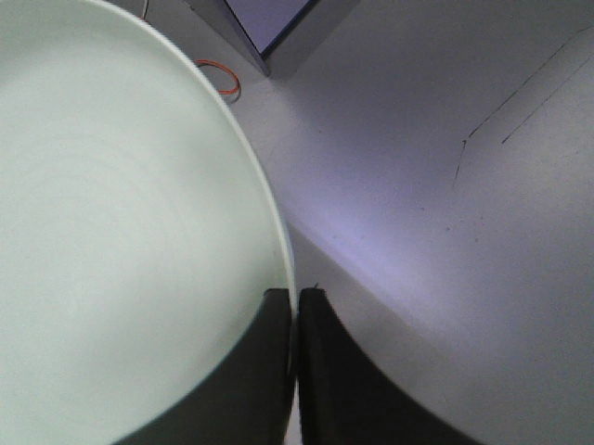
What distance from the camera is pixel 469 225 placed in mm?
1039

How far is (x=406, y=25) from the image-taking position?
117.4 centimetres

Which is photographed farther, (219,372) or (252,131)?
(252,131)

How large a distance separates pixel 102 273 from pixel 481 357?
1.007 meters

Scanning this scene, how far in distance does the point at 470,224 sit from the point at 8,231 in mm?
1001

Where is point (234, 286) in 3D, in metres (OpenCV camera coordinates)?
(-0.021, 0.027, 0.151)

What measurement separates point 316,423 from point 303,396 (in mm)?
27

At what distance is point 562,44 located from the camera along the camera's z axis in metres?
1.092

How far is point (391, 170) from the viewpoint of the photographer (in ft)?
3.613

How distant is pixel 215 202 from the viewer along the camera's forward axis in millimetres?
156

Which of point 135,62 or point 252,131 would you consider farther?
point 252,131

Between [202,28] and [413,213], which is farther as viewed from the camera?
[202,28]

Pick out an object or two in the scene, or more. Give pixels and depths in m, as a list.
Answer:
- plate [121, 232]: 0.163 m

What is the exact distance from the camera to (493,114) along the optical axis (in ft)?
3.510

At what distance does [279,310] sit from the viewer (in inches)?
3.98

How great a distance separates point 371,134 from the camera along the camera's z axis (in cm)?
112.9

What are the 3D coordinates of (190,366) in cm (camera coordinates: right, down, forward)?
(-3.6, 5.5, 15.5)

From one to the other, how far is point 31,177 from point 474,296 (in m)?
0.996
